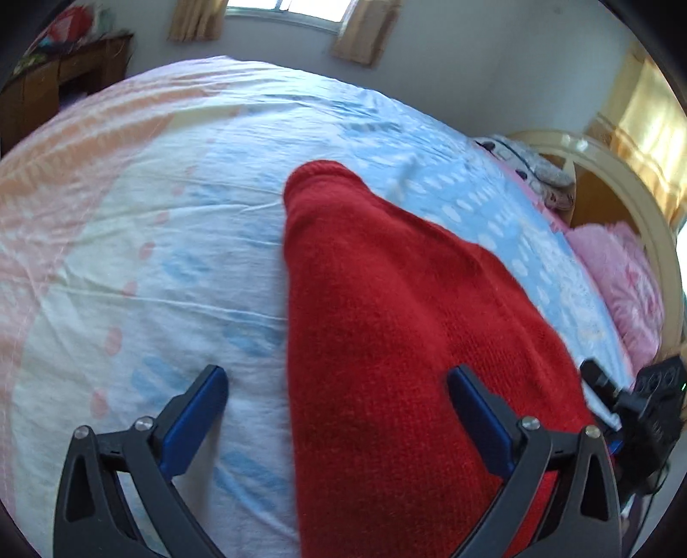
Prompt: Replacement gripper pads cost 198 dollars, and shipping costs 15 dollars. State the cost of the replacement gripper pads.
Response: 198 dollars

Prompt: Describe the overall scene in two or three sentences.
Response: A bedroom is seen through a wide-angle camera, with a red knitted item lying on a bed covered by a pale, patterned sheet. Black gripper fingers with blue pads reach in from the bottom, one of them over the red fabric. A wooden desk, a window with tan curtains and a curved headboard are in the background.

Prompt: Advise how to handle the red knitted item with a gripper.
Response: Pinch a fold of the fabric gently and lift it slowly so the knit doesn't snag or stretch.

Prompt: Report the depth value at the surface at (x=213, y=262).
Response: approximately 13.8 cm

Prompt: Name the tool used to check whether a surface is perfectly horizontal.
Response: A spirit level

Prompt: Find the distance between the red knitted sweater near (x=386, y=335) and the camera.
Response: approximately 9.6 cm

Prompt: Where along the depth axis is the surface at (x=243, y=149), counting from the camera?
Response: approximately 22.5 cm

Prompt: Give me the range from the camera to the bed near (x=150, y=214).
Response: approximately 14.1 cm

